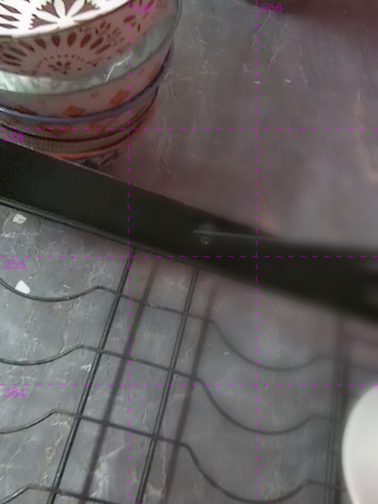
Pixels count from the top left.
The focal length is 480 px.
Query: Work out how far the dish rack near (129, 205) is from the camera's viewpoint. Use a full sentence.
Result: The dish rack near (129, 205) appears at a camera distance of 259 mm.
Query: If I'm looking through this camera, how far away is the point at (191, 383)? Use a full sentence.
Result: The distance between the lens and the point at (191, 383) is 265 mm.
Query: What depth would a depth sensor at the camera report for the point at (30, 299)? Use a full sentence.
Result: From the lens, the point at (30, 299) is about 268 mm away.
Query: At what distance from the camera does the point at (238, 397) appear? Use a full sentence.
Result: The point at (238, 397) lies at roughly 265 mm from the camera.
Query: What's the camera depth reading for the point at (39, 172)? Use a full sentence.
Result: In camera coordinates, the point at (39, 172) has a depth of 253 mm.
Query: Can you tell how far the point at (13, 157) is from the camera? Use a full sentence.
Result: The distance between the lens and the point at (13, 157) is 248 mm.
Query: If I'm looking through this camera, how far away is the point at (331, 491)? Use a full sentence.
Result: From the look of it, the point at (331, 491) is 249 mm from the camera.
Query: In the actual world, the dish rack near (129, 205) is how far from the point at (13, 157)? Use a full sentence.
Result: The dish rack near (129, 205) and the point at (13, 157) are 60 mm apart.
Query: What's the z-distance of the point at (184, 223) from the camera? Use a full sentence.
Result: The distance between the lens and the point at (184, 223) is 262 mm.
